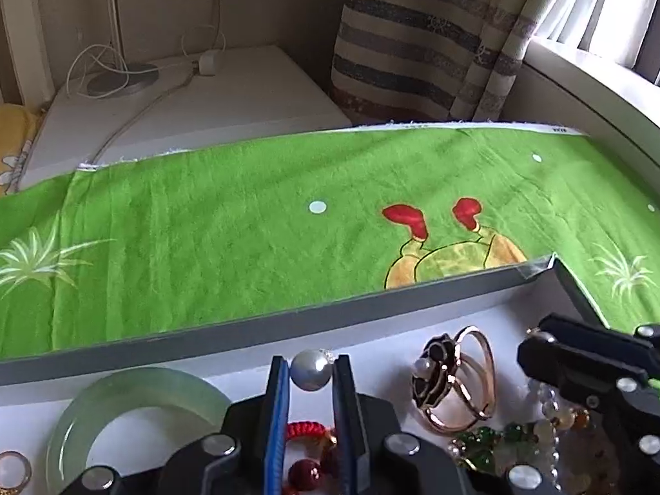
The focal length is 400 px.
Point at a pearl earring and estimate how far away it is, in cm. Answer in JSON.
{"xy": [311, 367], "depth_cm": 11.7}
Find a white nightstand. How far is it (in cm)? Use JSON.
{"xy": [197, 113], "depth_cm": 57.1}
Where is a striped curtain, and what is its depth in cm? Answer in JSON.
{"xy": [416, 22], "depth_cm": 54.3}
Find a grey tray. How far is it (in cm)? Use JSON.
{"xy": [184, 345], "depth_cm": 13.5}
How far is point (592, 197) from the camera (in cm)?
27.6
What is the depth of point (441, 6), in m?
0.520
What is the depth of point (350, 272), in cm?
19.8
